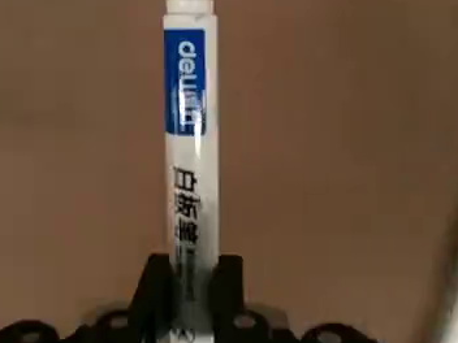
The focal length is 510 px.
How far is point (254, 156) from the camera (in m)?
0.28
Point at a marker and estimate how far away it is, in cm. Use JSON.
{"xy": [190, 59], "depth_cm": 12.7}
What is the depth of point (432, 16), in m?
0.24
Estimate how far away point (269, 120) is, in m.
0.27
